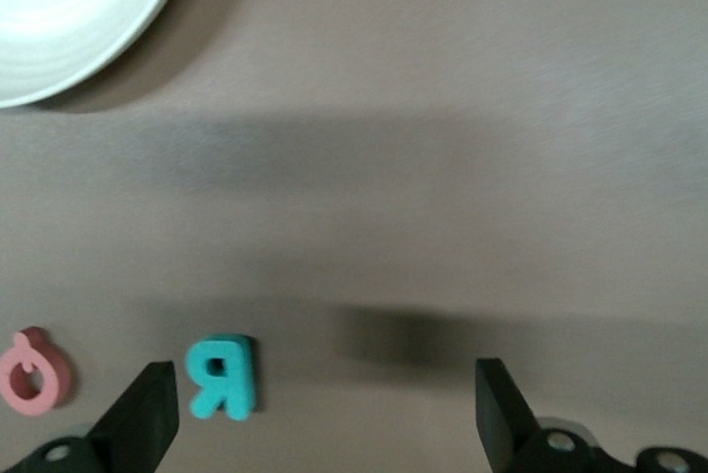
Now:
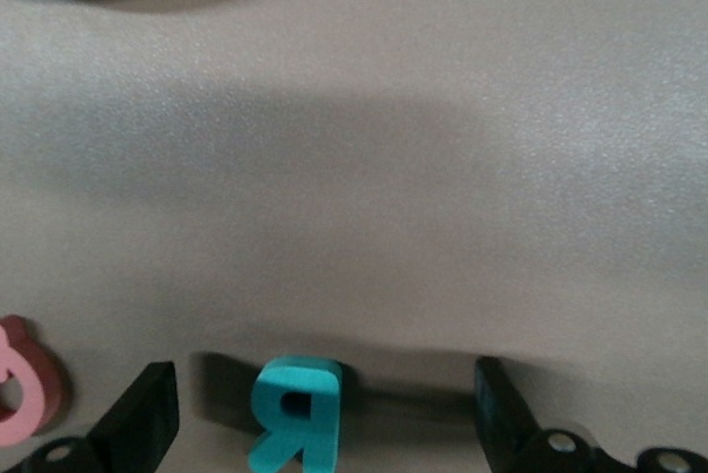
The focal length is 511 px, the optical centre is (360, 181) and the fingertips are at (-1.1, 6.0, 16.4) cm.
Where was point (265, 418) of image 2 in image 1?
[198, 378]
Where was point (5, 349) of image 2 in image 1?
[29, 350]
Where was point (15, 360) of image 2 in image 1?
[36, 357]
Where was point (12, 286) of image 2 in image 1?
[30, 305]
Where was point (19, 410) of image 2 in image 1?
[42, 391]
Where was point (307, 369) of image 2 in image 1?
[220, 341]
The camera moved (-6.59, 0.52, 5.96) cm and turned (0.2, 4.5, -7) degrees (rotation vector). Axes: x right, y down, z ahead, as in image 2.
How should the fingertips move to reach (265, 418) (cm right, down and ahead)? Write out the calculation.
In image 1: (198, 378)
Lens distortion: small
Corrected for the turn = (198, 378) rotated by (-0.2, -4.5, 7) degrees = (128, 362)
Disparity in x = 128 - 265 = -137 px
Pixels from centre = 128 - 360 = -232 px
Depth = (focal length · move right - pixels from centre · move ahead) / disparity = (511 · (-6.59) - (-232) · 5.96) / (-137) = (-3367.49 - (-1382.72)) / (-137) = -1984.77 / (-137) = 14.5 cm
Right of the camera = (x - centre x) · depth / focal length = (265 - 360) · 14.5 / 511 = -2.7 cm
Down from the camera = (y - centre y) · depth / focal length = (418 - 181) · 14.5 / 511 = 6.7 cm
Offset = (right, down, depth) - fingertips = (-2.7, 6.7, 14.5) - (-1.1, 6.0, 16.4) = (-1.6, 0.7, -1.9) cm
Between the fingers? yes
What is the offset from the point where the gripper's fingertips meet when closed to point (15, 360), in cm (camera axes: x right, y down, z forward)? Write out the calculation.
In image 1: (36, 357)
Lens distortion: small
Corrected for the turn = (36, 357) rotated by (-0.2, -4.5, 7) degrees = (-45, 323)
Disparity in x = -45 - 15 = -60 px
Pixels from centre = -45 - 360 = -405 px
Depth = (focal length · move right - pixels from centre · move ahead) / disparity = (511 · (-6.59) - (-405) · 5.96) / (-60) = (-3367.49 - (-2413.8)) / (-60) = -953.69 / (-60) = 15.9 cm
Right of the camera ≈ -10.9 cm
Down from the camera ≈ 5.7 cm
Offset = (right, down, depth) - fingertips = (-10.9, 5.7, 15.9) - (-1.1, 6.0, 16.4) = (-9.8, -0.3, -0.5) cm
Between the fingers? no
